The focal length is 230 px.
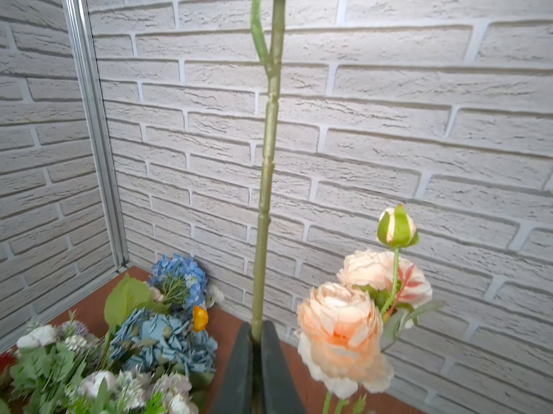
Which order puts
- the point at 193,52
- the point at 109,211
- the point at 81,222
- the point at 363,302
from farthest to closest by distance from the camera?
the point at 109,211, the point at 81,222, the point at 193,52, the point at 363,302

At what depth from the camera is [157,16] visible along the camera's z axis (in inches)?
18.00

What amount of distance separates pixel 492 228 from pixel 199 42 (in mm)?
593

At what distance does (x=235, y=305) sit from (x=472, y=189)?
577 mm

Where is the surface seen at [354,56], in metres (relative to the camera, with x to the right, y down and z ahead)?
(0.120, -0.220, 0.370)

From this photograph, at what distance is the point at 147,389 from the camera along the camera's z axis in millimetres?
383

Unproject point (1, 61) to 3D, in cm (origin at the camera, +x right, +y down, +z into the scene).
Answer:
(-55.9, -27.9, 41.7)

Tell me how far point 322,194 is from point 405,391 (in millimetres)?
454

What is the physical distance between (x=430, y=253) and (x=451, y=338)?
0.173 meters

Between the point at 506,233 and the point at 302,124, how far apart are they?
35.4 cm

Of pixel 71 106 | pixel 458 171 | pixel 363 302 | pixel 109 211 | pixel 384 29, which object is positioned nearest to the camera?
pixel 363 302

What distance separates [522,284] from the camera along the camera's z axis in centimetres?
40.8

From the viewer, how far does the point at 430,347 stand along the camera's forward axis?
1.636 feet

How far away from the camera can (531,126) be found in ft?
1.106

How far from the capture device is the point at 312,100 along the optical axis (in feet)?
1.356

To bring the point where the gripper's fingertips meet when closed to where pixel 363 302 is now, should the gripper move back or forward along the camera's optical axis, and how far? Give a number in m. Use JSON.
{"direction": "forward", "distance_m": 0.086}

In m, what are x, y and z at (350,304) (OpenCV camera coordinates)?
(0.053, 0.067, 0.179)

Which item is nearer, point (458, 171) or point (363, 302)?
point (363, 302)

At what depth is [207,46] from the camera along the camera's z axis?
1.453ft

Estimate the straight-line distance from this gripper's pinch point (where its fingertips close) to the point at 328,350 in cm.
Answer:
10.0

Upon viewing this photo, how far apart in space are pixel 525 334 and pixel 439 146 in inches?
13.07

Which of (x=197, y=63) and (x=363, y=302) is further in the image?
(x=197, y=63)

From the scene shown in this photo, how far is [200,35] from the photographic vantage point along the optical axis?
43.9 cm

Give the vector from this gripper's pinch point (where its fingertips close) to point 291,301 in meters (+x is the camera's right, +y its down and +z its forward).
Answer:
(0.044, 0.170, 0.494)

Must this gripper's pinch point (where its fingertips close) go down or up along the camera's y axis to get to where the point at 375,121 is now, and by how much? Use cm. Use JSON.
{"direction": "up", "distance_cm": 18.0}

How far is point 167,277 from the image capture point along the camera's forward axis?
60.7 cm
